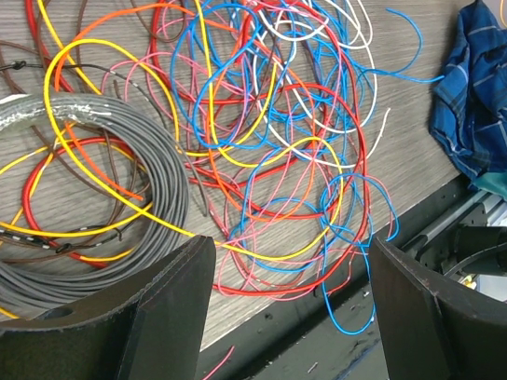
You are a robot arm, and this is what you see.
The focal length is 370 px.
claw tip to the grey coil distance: 13.4 centimetres
